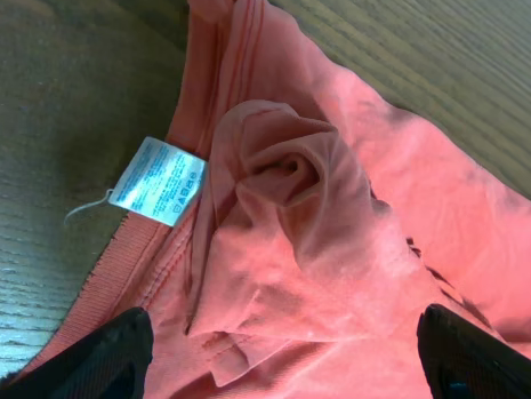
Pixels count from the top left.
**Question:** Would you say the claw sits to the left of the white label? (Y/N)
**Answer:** N

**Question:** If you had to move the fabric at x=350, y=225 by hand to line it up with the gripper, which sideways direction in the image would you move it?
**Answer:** left

